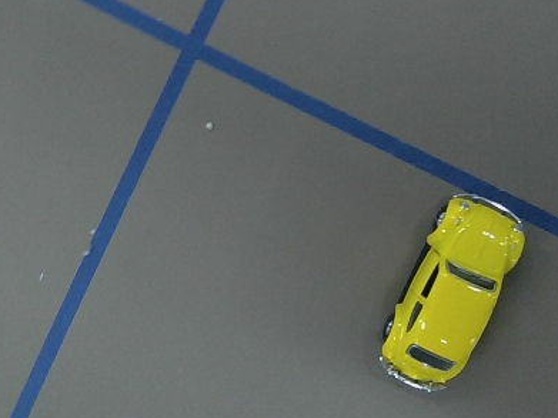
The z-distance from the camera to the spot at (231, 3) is 36.9 centimetres.
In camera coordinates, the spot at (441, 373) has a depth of 36.6 centimetres.
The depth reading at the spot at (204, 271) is 38.7 centimetres.
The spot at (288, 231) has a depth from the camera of 38.5 centimetres.
